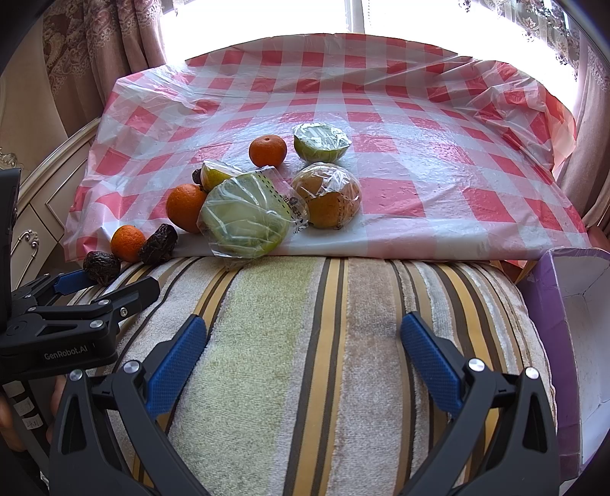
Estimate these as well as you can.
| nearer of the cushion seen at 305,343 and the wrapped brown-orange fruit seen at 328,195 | the cushion |
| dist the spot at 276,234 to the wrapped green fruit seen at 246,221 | 22 millimetres |
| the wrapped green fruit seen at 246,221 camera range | 151 millimetres |
